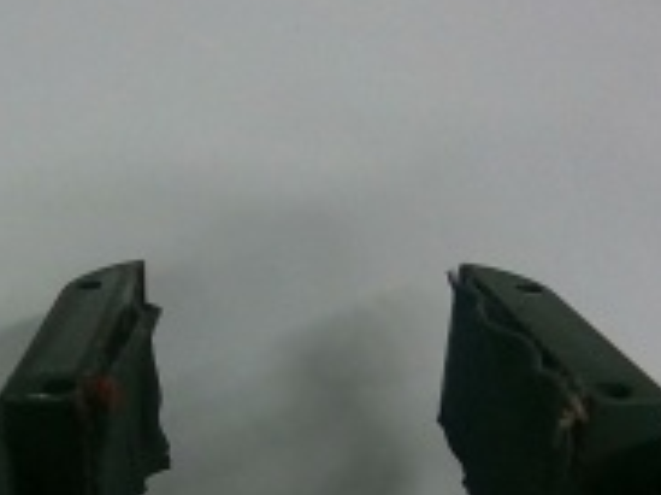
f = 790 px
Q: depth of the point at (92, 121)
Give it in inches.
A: 5.4in or so.
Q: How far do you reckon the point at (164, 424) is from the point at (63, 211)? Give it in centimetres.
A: I get 4.1cm.
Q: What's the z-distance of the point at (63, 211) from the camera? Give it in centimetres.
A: About 12.7cm.
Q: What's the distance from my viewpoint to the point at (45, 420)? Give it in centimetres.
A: It's 6.6cm away.
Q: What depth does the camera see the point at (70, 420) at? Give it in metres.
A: Maybe 0.066m.
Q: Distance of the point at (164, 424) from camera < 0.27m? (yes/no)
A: Yes.
